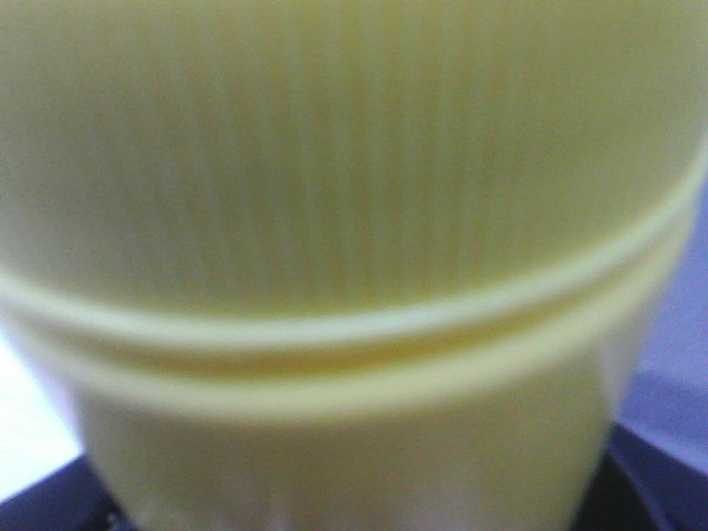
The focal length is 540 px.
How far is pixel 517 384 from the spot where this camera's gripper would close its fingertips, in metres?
0.033

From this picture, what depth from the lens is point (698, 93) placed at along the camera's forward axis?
0.392ft

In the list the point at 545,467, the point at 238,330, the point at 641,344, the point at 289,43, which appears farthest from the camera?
the point at 641,344

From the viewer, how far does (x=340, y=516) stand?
74 millimetres

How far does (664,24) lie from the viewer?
0.100m

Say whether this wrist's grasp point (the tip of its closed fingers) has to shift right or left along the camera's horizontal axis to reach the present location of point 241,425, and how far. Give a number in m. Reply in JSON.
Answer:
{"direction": "left", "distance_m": 0.018}

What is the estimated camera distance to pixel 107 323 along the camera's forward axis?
11.5 centimetres

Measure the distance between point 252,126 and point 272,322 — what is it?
4.0 centimetres

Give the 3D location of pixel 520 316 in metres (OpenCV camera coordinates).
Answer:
(0.042, 0.016, 0.134)

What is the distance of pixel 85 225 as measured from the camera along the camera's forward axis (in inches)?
4.12

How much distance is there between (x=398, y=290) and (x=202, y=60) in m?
0.059

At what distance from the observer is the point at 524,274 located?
0.136m

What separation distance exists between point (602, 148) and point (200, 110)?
0.082 meters

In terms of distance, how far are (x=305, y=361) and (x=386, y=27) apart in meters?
0.059

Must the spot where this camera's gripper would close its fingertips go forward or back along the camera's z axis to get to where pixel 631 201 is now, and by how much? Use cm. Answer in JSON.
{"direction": "forward", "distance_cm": 2.6}

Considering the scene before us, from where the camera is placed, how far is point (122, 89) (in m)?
0.089

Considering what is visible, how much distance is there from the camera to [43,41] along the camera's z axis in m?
0.087

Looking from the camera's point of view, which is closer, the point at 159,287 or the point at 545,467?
the point at 545,467

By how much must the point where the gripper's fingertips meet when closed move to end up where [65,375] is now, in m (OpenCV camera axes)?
(-0.064, -0.006, 0.002)

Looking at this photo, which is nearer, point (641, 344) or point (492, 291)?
point (492, 291)

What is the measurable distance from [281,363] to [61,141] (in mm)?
54

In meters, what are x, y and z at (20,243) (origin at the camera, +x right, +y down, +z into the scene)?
(-0.068, -0.002, 0.113)

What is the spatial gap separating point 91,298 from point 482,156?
86mm

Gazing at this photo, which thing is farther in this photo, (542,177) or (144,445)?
(542,177)

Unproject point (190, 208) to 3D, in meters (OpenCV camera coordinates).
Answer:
(-0.029, -0.008, 0.099)

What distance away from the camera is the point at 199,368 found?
10.0 centimetres

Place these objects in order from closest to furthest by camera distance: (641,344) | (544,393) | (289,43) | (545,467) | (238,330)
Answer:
1. (545,467)
2. (289,43)
3. (238,330)
4. (544,393)
5. (641,344)
